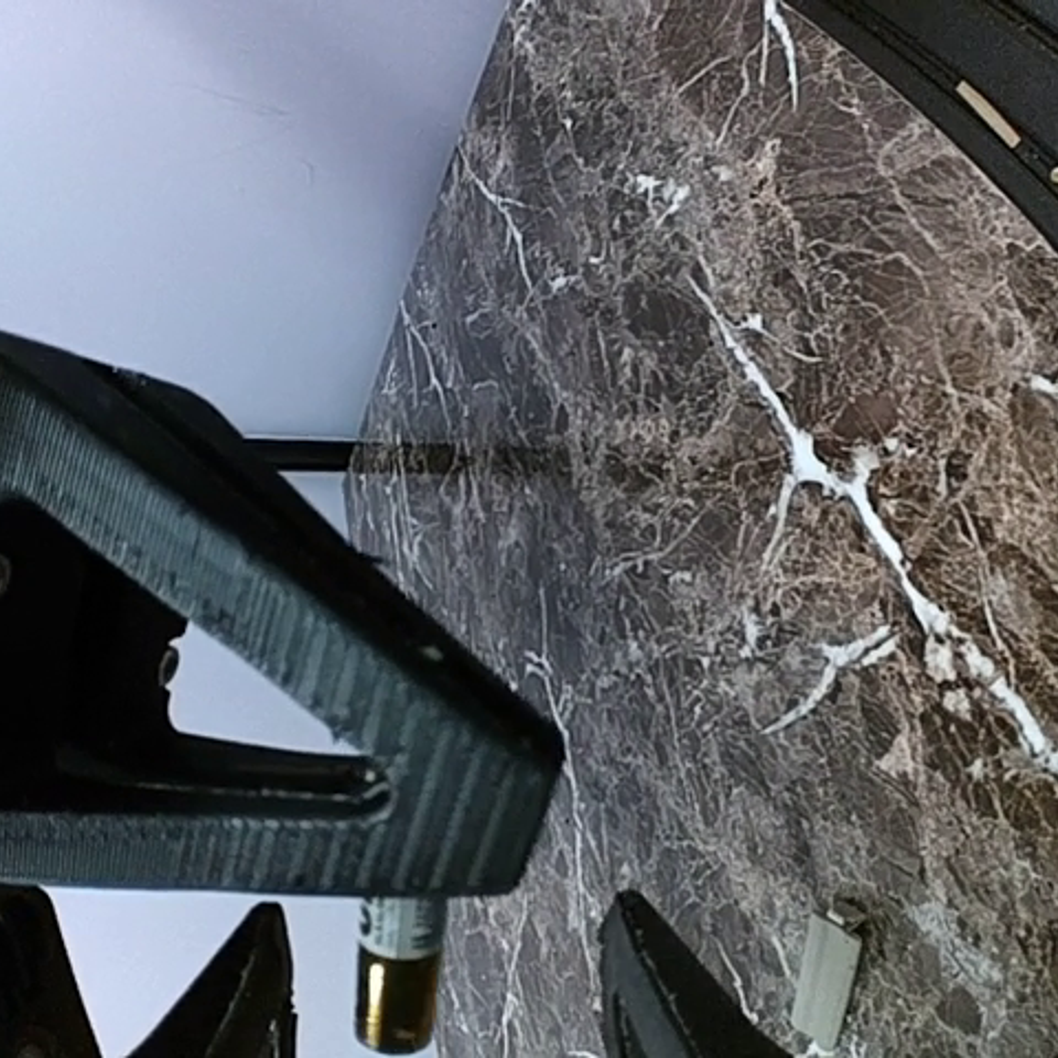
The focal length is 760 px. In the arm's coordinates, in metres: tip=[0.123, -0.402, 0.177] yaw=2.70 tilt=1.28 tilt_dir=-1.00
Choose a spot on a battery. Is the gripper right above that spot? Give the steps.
Battery: at (402, 931)
Going straight down, the gripper lands at: (1049, 752)
Error right in the image ≈ 0.016 m (measured parallel to the ground, though from here the point appears left of the landing spot)
Error up in the image ≈ 0.009 m (measured parallel to the ground, though from here the point appears below the landing spot)
Image right, in the arm's axes = (cos(yaw), sin(yaw)) = (cos(2.70), sin(2.70)) = (-0.904, 0.427)
Image up, in the arm's axes = (-sin(yaw), cos(yaw)) = (-0.427, -0.904)
Move = error right * image right + error up * image up = 0.016 * (-0.904, 0.427) + 0.009 * (-0.427, -0.904) = (-0.018, -0.001) m
New position = tip + move = (0.123, -0.402) + (-0.018, -0.001) = (0.105, -0.403) m
Length of the move = sqrt((-0.018)^2 + (-0.001)^2) = 0.018 m
Lined up (within 0.02 m)? 0.018 < 0.02, so yes
